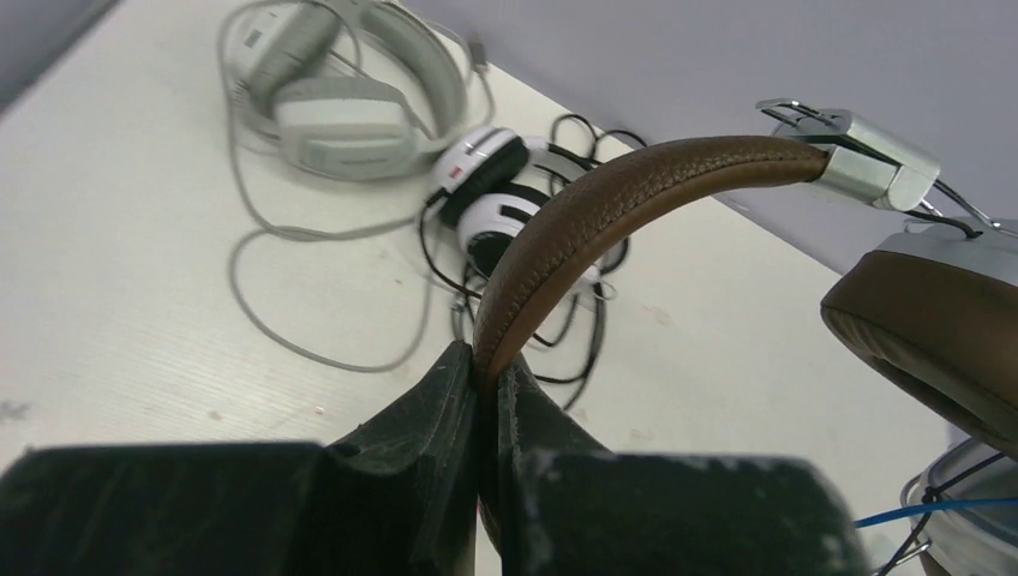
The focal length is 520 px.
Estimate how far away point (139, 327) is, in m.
0.37
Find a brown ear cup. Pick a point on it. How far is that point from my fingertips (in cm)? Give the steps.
Where the fingertips would meet: at (488, 353), depth ≈ 14.9 cm
Brown ear cup: at (936, 324), depth ≈ 13.4 cm
Ahead = object depth − fingertip depth = 13.4 − 14.9 = -1.5 cm
Right of the fingertips ≈ 11.8 cm
Down from the fingertips ≈ -0.9 cm
Total distance = √(ahead² + right² + down²) = √((-1.5)² + 11.8² + (-0.9)²) = 11.9 cm
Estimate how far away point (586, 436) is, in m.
0.08
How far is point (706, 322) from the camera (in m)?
0.61
